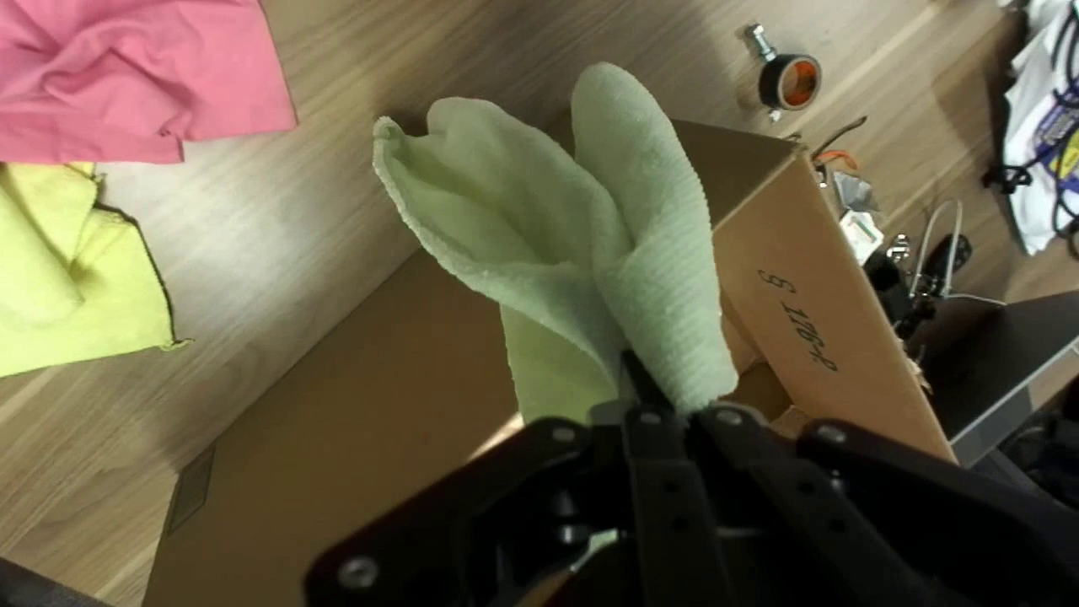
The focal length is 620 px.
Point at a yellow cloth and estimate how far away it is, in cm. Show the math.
Pixel: (84, 306)
Opposite edges: (87, 164), (87, 359)
Span in pixels = 359 - 164 = 195 px
Physical span ≈ 14.3 cm
Distance from the camera = focal length · physical span / span in pixels = 620 · 14.3 / 195 = 45.5 cm
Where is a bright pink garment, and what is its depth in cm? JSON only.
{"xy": [136, 74], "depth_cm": 37.6}
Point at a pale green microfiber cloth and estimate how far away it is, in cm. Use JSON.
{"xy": [571, 234], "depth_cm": 17.6}
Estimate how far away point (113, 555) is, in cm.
52.9
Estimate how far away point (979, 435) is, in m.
0.88
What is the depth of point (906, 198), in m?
0.68
